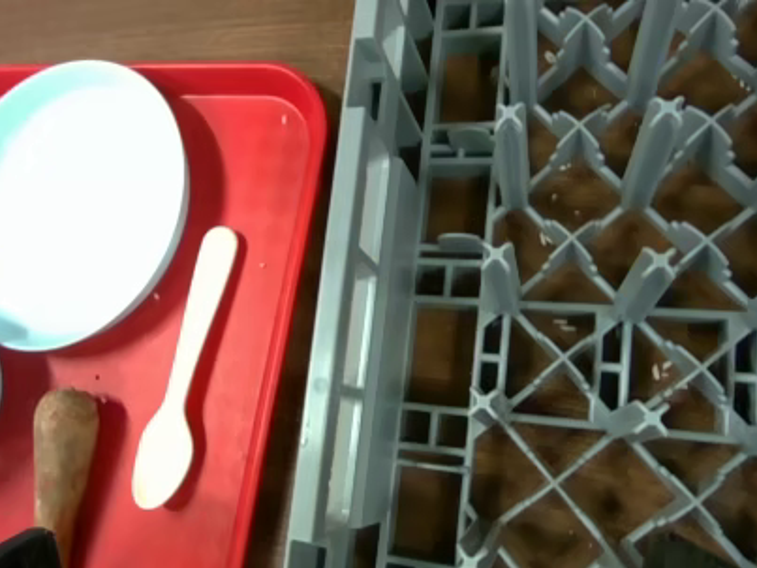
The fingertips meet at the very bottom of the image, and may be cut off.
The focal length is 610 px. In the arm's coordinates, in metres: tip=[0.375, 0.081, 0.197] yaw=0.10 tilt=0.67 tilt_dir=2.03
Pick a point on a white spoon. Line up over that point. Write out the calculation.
White spoon: at (166, 442)
Spot straight below the gripper: (466, 493)
Offset right in the picture: about -0.161 m
Offset up in the picture: about 0.022 m
Picture right, in the arm's axes = (cos(yaw), sin(yaw)) = (cos(0.10), sin(0.10)) = (0.995, 0.100)
Picture up, in the arm's axes = (-sin(yaw), cos(yaw)) = (-0.100, 0.995)
Move = offset right * picture right + offset up * picture up = -0.161 * (0.995, 0.100) + 0.022 * (-0.100, 0.995) = (-0.162, 0.006) m
Goal = tip + move = (0.375, 0.081) + (-0.162, 0.006) = (0.213, 0.087) m
Length of the move = sqrt((-0.162)^2 + 0.006^2) = 0.162 m
Lined up before moving (within 0.02 m)? 0.162 >= 0.02, so no
